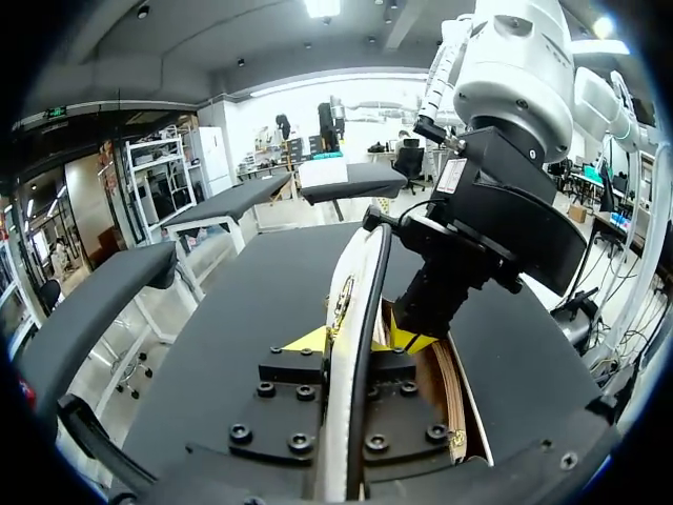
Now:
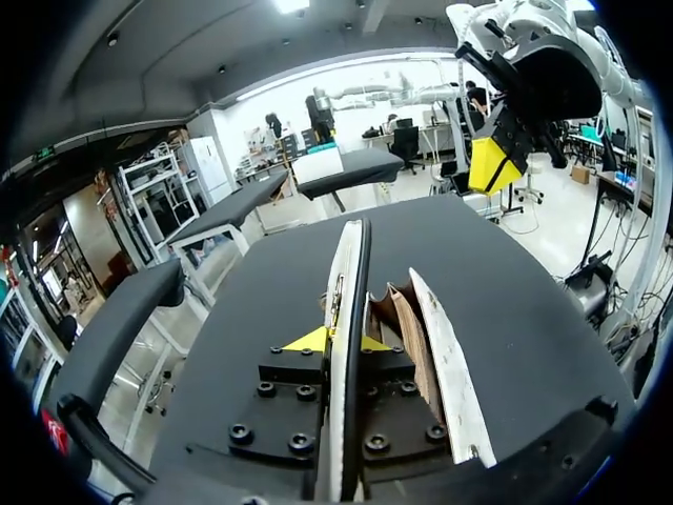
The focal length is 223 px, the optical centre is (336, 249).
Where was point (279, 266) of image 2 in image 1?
[279, 262]
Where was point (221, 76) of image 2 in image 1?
[239, 69]
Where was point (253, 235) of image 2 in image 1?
[249, 231]
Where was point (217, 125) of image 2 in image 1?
[227, 117]
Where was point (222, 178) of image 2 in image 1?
[224, 170]
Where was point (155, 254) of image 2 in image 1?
[147, 234]
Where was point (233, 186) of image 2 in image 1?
[234, 181]
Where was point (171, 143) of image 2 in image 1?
[180, 127]
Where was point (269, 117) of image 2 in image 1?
[280, 118]
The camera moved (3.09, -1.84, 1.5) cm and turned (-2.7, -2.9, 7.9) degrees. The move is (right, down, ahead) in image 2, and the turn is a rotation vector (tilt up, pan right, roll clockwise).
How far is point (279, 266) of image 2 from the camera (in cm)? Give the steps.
Same point in image 1: (279, 262)
Lens distortion: small
Corrected for the turn = (279, 262) rotated by (2.7, 2.9, -7.9) degrees = (293, 258)
Shift in x = 293 - 279 = 14 px
Pixels from centre = 293 - 336 = -43 px
Depth = (focal length × move right - pixels from centre × move ahead) / shift = (223 × 3.09 - (-43) × 1.5) / 14 = (689.07 - (-64.5)) / 14 = 753.57 / 14 = 53.8 cm
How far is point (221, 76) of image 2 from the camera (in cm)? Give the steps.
Same point in image 1: (239, 69)
Lens distortion: too large to triangulate
Depth ≈ 328.0 cm
